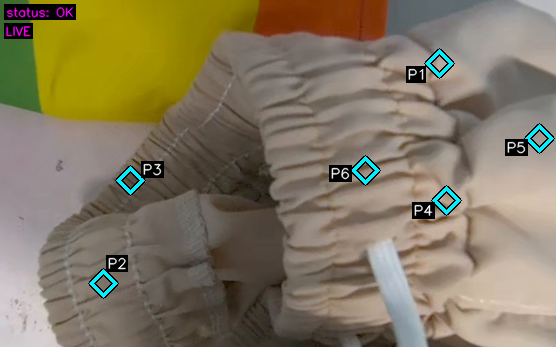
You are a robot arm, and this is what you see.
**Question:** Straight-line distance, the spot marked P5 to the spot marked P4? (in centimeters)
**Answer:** 2.9 cm.

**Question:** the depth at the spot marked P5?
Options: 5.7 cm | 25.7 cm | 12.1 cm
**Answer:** 12.1 cm

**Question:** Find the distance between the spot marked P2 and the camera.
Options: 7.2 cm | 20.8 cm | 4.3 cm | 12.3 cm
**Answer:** 12.3 cm

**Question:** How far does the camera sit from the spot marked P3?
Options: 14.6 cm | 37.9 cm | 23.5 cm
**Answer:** 14.6 cm

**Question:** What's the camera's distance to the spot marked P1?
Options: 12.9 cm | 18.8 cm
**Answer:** 12.9 cm

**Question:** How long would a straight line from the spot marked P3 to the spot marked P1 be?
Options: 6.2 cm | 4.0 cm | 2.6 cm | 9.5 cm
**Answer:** 9.5 cm

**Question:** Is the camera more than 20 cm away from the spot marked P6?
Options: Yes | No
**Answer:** No

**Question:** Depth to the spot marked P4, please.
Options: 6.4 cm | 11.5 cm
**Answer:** 11.5 cm

